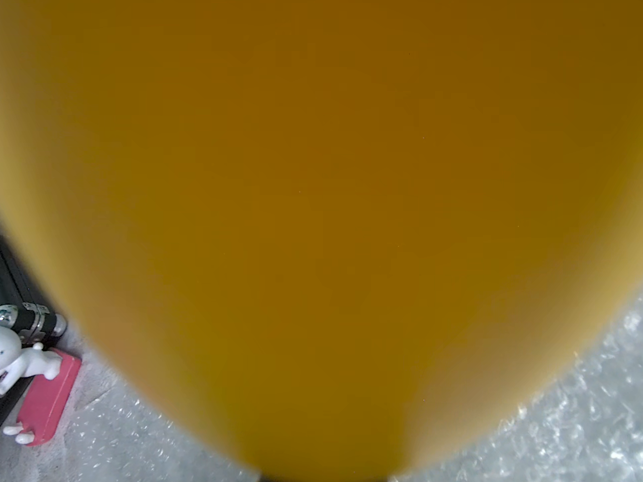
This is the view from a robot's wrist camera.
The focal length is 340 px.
1. In this picture, how far from the camera is pixel column 446, row 457, in millimeters?
Estimated at 179 millimetres.
2. Looking at this photo, what's the depth of pixel column 561, row 387, in millimeters?
It's 168 millimetres away.
3. Need to know the nearer one: pixel column 117, row 425 or pixel column 528, row 402.
Pixel column 528, row 402 is nearer the lens.
4. Checking: how far is pixel column 189, row 475 from my camera right now, in millimeters?
Looks like 238 millimetres.
5. Quick one: depth of pixel column 72, row 379, in millimeters?
Pixel column 72, row 379 sits about 314 millimetres away.
6. the depth at pixel column 642, row 320, in millimeters?
That's 163 millimetres.
7. What's the spatial distance between pixel column 117, row 425 and pixel column 561, row 387, in millimeters?
Around 315 millimetres, point to point.
